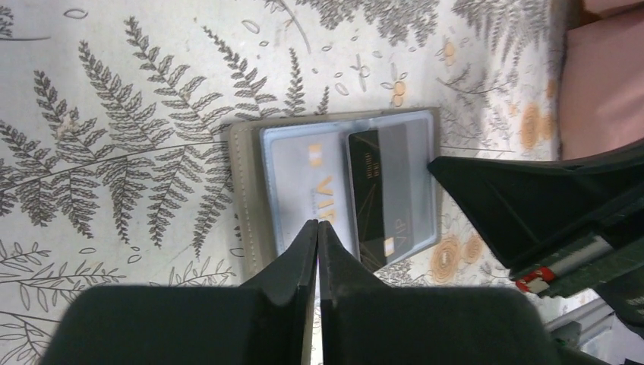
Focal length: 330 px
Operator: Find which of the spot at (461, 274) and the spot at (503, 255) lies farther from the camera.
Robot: spot at (461, 274)
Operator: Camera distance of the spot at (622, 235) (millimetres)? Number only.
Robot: 160
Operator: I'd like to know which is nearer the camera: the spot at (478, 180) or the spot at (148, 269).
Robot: spot at (148, 269)
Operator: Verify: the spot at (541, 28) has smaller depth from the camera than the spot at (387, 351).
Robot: No
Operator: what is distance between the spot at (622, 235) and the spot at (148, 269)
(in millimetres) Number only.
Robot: 225
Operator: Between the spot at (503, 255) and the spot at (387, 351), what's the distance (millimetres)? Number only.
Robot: 195
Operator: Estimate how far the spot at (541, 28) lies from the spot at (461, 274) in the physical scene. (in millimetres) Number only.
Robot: 250
